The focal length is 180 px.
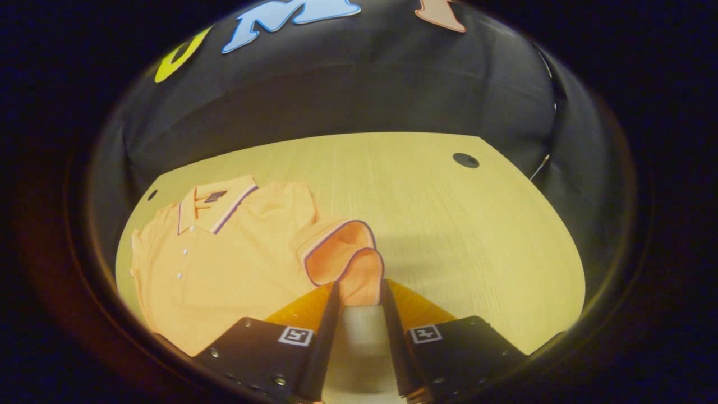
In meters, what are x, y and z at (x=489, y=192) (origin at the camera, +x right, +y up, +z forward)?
(0.194, 0.024, 0.217)

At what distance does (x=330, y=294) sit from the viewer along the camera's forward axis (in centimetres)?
11.3

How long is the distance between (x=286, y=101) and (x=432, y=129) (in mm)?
362

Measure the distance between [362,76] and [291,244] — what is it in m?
0.390

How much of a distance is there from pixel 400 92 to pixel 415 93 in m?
0.036

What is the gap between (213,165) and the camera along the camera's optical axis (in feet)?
1.119

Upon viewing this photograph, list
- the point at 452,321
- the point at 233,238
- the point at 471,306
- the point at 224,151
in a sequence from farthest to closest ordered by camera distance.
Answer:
the point at 224,151
the point at 233,238
the point at 471,306
the point at 452,321

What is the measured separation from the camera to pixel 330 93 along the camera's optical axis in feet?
1.046

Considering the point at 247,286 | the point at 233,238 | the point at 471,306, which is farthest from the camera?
the point at 233,238

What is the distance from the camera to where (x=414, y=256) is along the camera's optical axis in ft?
0.517

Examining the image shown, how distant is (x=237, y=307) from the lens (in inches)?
4.25

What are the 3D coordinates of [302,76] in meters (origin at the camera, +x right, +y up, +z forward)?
(-0.125, 0.323, 0.275)

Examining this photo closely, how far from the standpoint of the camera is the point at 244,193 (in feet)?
0.759

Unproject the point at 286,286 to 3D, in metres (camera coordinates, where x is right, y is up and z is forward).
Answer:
(-0.067, -0.081, 0.138)

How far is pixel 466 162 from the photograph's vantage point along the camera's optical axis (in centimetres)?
28.1

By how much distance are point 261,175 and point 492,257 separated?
36.1 cm

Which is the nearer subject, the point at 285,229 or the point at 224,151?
the point at 285,229

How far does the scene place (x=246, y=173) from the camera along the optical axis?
0.290 metres

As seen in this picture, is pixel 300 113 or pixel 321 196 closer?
pixel 321 196

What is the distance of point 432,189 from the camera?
0.741ft

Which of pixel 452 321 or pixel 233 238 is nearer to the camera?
pixel 452 321

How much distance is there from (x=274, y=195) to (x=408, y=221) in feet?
0.596

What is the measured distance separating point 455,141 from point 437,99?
0.126 m
